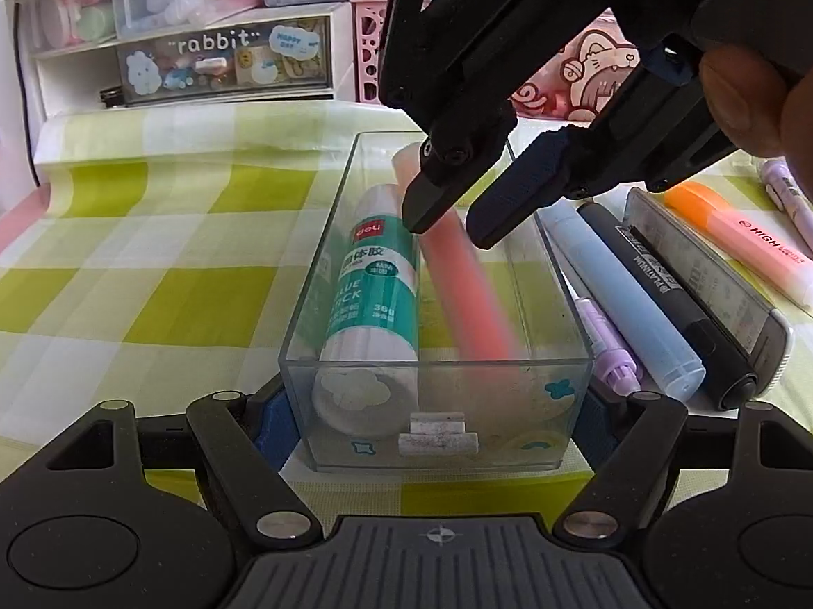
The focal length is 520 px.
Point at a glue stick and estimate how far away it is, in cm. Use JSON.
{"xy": [373, 317], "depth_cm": 14.4}
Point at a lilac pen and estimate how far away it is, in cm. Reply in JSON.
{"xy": [775, 173], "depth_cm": 29.5}
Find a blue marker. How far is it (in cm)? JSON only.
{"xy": [640, 321], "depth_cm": 17.1}
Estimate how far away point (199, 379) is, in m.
0.161
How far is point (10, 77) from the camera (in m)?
0.370
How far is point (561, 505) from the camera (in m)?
0.125
